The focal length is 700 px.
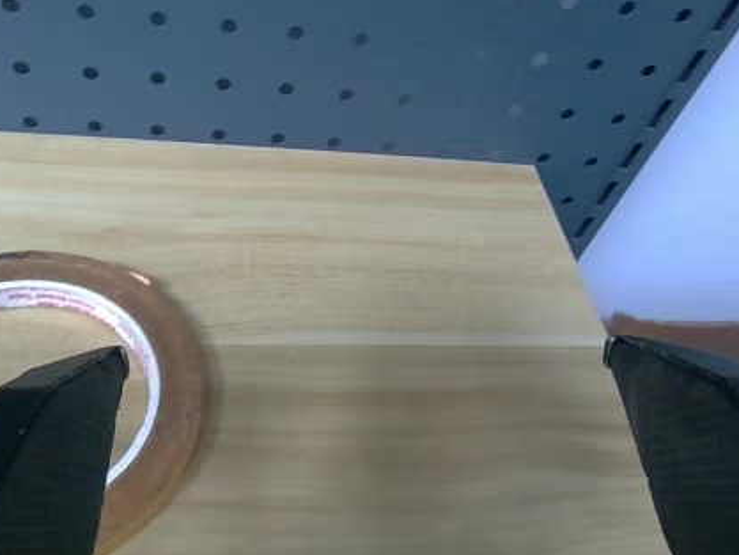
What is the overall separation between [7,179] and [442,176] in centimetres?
17.0

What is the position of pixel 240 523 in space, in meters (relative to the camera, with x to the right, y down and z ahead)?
(-0.034, 0.065, 0.180)

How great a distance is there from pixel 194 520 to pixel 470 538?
0.076 m

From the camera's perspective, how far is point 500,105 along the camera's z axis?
29.0 centimetres

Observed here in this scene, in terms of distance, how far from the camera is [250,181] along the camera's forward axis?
0.879 feet

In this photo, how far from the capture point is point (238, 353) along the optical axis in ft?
0.702

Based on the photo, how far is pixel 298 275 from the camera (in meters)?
0.242

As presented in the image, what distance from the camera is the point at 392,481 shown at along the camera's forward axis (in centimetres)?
19.9

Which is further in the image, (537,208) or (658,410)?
(537,208)

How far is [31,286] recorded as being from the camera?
20.6 cm

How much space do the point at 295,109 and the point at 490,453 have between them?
14.9cm

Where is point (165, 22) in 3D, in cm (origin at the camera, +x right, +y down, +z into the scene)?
(-7.0, -8.8, 23.9)

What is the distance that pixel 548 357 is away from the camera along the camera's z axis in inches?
9.63

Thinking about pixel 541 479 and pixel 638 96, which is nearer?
pixel 541 479

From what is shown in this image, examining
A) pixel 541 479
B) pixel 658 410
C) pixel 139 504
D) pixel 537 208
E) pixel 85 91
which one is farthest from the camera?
pixel 537 208

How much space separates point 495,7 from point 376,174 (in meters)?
0.076

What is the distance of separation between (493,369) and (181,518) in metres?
0.112

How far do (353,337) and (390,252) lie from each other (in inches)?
1.77

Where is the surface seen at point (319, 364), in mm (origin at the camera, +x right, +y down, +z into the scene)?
(-16, 27, 219)

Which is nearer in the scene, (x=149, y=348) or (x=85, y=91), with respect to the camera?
(x=149, y=348)

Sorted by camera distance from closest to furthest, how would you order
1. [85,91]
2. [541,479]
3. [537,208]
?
[541,479]
[85,91]
[537,208]

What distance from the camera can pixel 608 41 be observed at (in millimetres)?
275

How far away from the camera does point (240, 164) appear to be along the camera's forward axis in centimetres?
27.3
